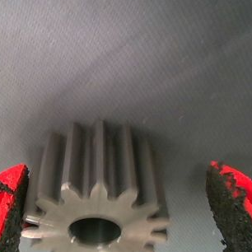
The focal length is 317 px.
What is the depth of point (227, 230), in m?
0.081
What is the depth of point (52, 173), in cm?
8.2
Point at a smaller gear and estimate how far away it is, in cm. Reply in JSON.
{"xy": [99, 212], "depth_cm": 7.8}
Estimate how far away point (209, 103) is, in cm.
9.1
